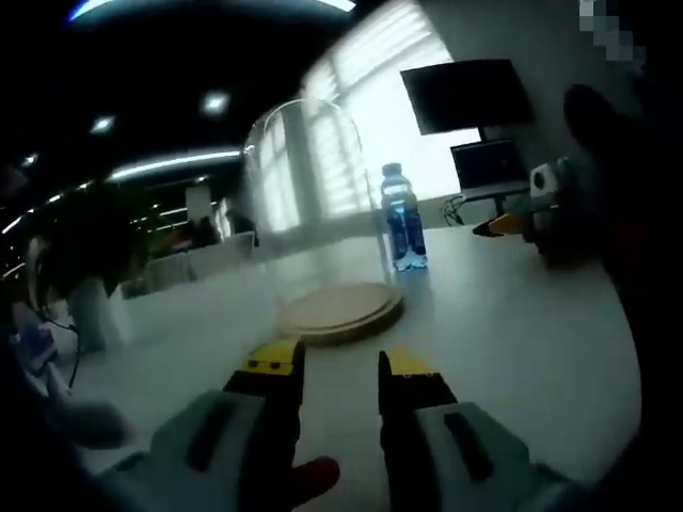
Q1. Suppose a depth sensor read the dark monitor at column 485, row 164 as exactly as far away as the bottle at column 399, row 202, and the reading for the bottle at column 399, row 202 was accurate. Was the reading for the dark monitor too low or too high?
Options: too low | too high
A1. too low

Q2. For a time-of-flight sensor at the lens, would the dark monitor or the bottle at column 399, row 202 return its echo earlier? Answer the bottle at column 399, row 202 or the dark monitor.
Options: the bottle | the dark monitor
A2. the bottle

